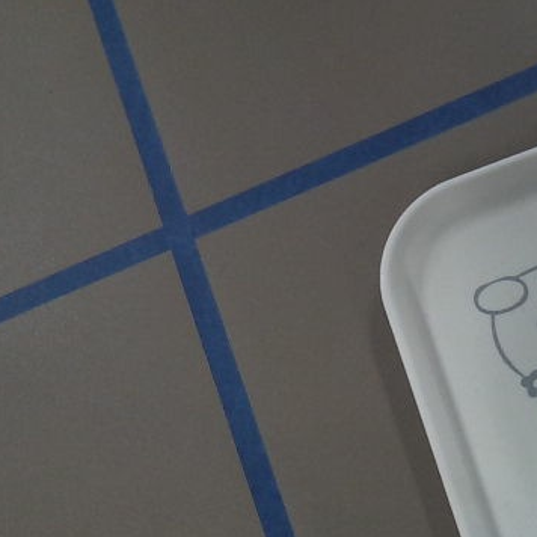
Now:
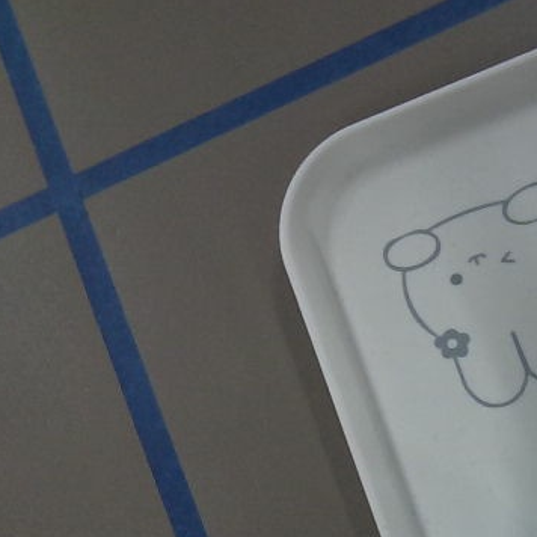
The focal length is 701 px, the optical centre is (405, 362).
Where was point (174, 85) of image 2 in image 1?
[282, 136]
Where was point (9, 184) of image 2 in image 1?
[128, 223]
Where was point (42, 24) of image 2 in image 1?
[162, 78]
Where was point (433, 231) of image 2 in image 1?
[521, 278]
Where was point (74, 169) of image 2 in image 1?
[188, 211]
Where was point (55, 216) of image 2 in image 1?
[168, 253]
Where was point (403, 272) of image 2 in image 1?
[492, 315]
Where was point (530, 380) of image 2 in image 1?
out of view
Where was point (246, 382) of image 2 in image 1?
[342, 413]
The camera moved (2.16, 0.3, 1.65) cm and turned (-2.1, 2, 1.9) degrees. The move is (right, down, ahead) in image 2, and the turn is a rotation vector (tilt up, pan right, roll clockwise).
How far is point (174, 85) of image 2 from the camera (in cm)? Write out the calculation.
In image 1: (282, 136)
Lens distortion: small
Without the rotation = (282, 136) rotated by (2.1, -2, -1.9) degrees = (247, 110)
Disparity in x = 247 - 174 = 73 px
Pixels from centre = 247 - 405 = -158 px
Depth = (focal length * move right - pixels from centre * move ahead) / disparity = (701 * 2.16 - (-158) * 1.65) / 73 = (1514.16 - (-260.7)) / 73 = 1774.86 / 73 = 24.3 cm
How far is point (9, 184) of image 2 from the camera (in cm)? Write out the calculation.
In image 1: (128, 223)
Lens distortion: small
Without the rotation = (128, 223) rotated by (2.1, -2, -1.9) degrees = (92, 204)
Disparity in x = 92 - 9 = 83 px
Pixels from centre = 92 - 405 = -313 px
Depth = (focal length * move right - pixels from centre * move ahead) / disparity = (701 * 2.16 - (-313) * 1.65) / 83 = (1514.16 - (-516.45)) / 83 = 2030.61 / 83 = 24.5 cm
